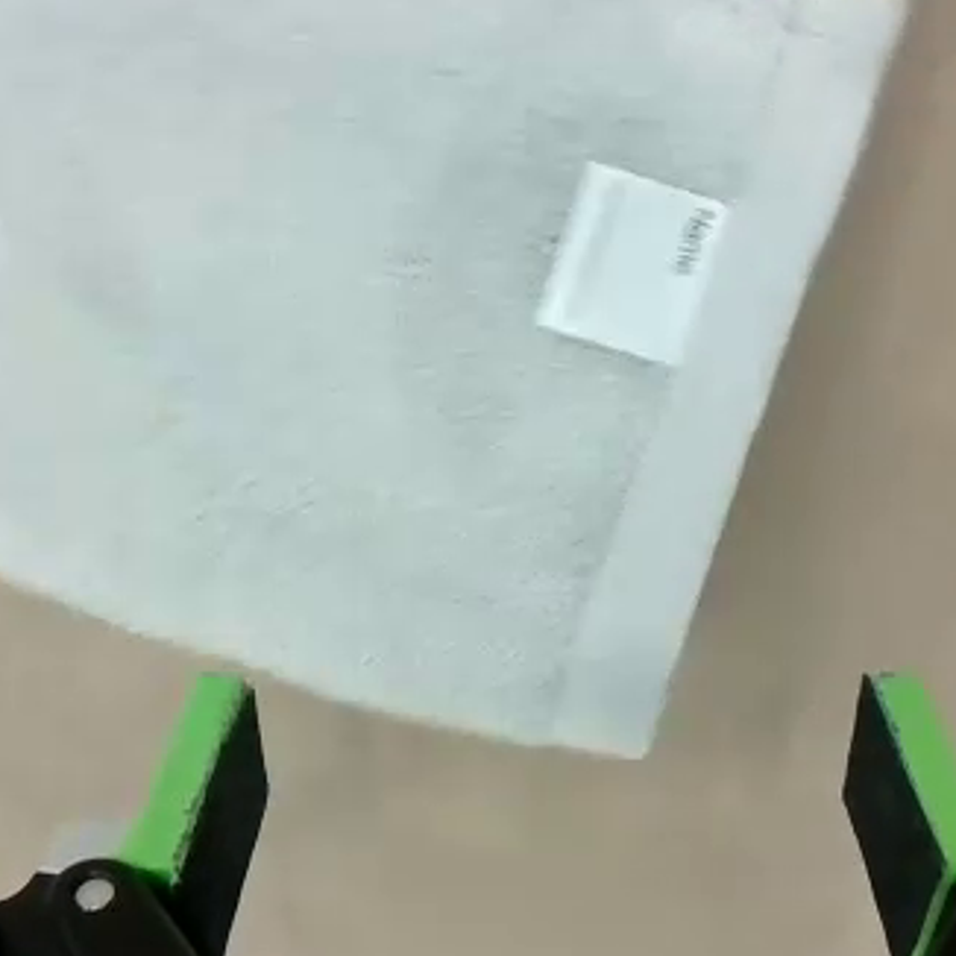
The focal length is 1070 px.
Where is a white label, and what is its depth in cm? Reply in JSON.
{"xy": [626, 262], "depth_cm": 19.4}
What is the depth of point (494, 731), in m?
0.233
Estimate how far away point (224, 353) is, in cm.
20.5
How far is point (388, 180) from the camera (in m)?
0.192
